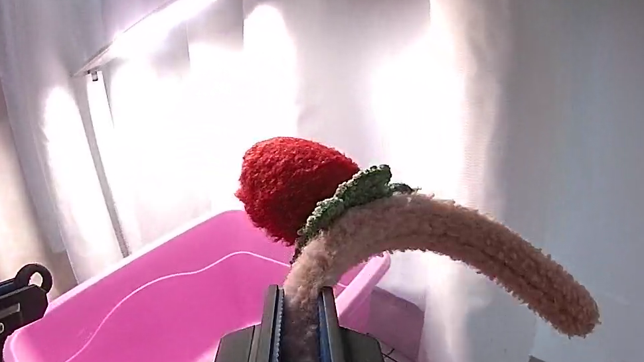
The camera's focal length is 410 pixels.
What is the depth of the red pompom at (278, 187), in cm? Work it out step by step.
True span ≈ 4.5 cm
Endpoints: (251, 219), (318, 143)
Apparent span = √((318 − 251)² + (219 − 143)²) = 101 px
Distance from the camera = focal length × true span / apparent span = 410 × 4.5 / 101 = 18.3 cm
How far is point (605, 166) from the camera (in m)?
0.257
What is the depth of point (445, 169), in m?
0.299
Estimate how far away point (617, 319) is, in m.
0.274
